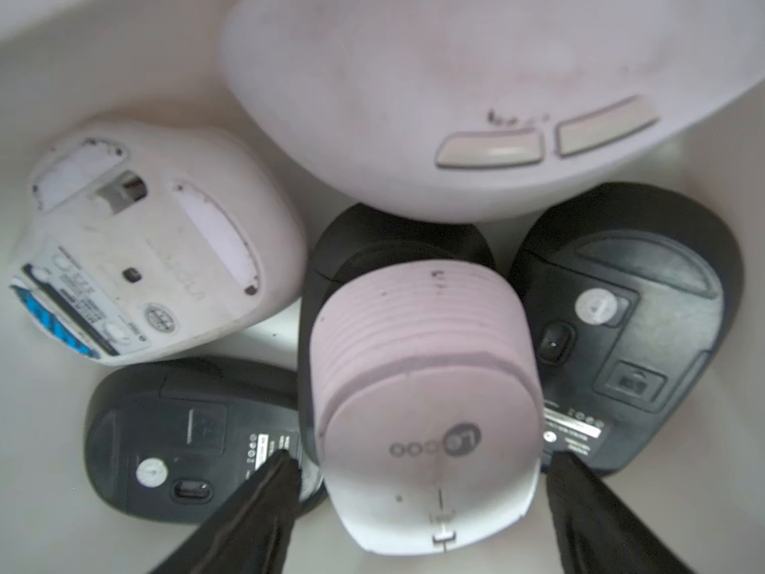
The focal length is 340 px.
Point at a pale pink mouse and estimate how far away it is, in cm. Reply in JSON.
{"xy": [422, 393], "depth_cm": 7.3}
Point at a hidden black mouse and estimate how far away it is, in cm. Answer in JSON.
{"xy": [396, 237], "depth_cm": 8.9}
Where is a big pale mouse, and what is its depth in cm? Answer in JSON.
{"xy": [473, 90], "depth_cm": 5.4}
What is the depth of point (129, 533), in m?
0.13
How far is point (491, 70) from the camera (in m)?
0.06
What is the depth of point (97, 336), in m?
0.11
